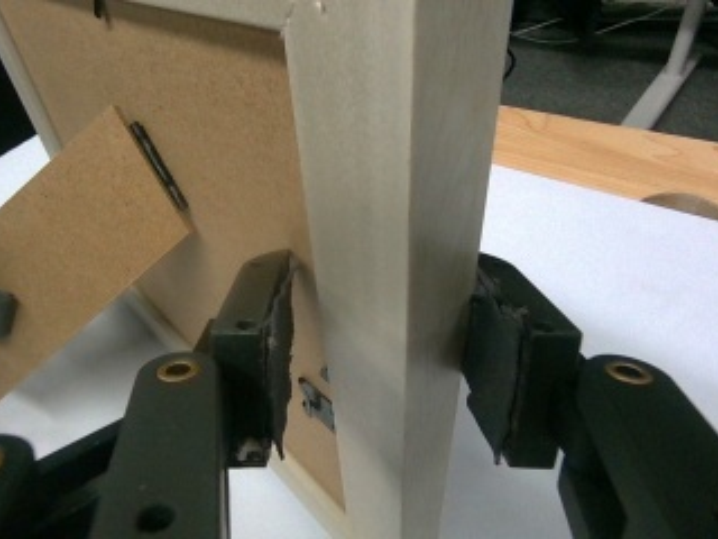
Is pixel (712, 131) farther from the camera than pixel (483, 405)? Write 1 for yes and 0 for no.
1

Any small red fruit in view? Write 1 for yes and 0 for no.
0

